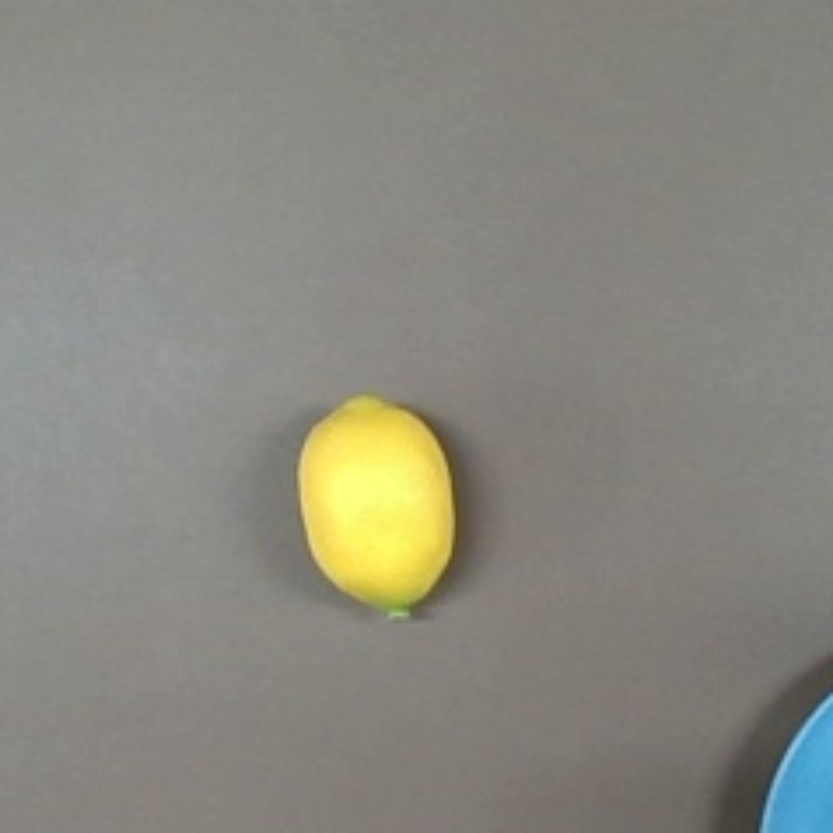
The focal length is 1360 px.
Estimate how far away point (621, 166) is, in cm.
58.7
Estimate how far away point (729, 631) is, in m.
0.602
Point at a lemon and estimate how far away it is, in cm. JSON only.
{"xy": [372, 467], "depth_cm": 54.6}
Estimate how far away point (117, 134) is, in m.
0.594
